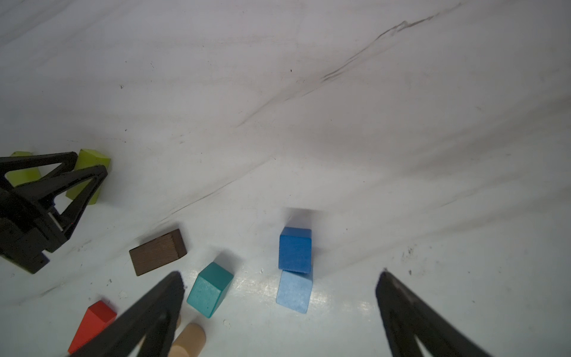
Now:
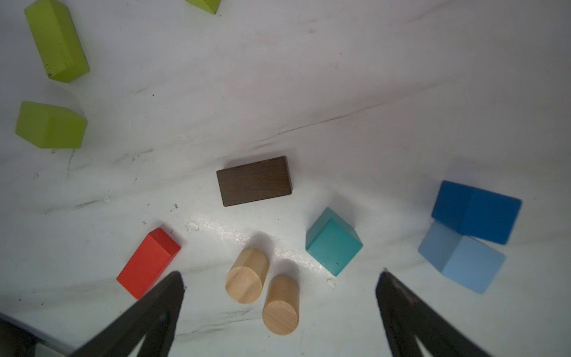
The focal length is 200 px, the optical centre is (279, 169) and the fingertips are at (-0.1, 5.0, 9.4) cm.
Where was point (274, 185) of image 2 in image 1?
[167, 253]
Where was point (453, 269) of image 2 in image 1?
[283, 299]
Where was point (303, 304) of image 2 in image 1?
[208, 345]
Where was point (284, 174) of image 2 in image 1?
[173, 244]
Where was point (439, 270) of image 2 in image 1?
[278, 300]
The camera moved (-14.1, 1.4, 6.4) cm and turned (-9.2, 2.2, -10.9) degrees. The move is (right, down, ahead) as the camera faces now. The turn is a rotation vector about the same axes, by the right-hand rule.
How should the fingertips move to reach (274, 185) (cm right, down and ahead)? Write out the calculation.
In image 1: (167, 253)
Lens distortion: small
With the camera's turn undone = (167, 253) rotated by (9.2, -2.2, 10.9) degrees = (151, 197)
Parallax in x = 151 - 274 = -123 px
Pixels from centre = 151 - 279 = -128 px
Depth = (focal length · move right - pixels from centre · move ahead) / parallax = (200 · (-14.1) - (-128) · 6.4) / (-123) = (-2820 - (-819.2)) / (-123) = -2000.8 / (-123) = 16.3 cm
Right of the camera = (x - centre x) · depth / focal length = (274 - 279) · 16.3 / 200 = -0.4 cm
Down from the camera = (y - centre y) · depth / focal length = (185 - 169) · 16.3 / 200 = 1.3 cm
Offset = (right, down, depth) - fingertips = (-0.4, 1.3, 16.3) - (-0.1, 5.0, 9.4) = (-0.3, -3.7, 6.9) cm
Between the fingers? no
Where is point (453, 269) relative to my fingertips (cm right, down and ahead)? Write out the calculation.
In image 1: (283, 299)
Lens distortion: small
With the camera's turn undone = (283, 299) rotated by (9.2, -2.2, 10.9) degrees = (256, 256)
Parallax in x = 256 - 453 = -197 px
Pixels from centre = 256 - 279 = -23 px
Depth = (focal length · move right - pixels from centre · move ahead) / parallax = (200 · (-14.1) - (-23) · 6.4) / (-197) = (-2820 - (-147.2)) / (-197) = -2672.8 / (-197) = 13.6 cm
Right of the camera ≈ 11.9 cm
Down from the camera ≈ 6.4 cm
Offset = (right, down, depth) - fingertips = (11.9, 6.4, 13.6) - (-0.1, 5.0, 9.4) = (12.0, 1.4, 4.2) cm
Between the fingers? no
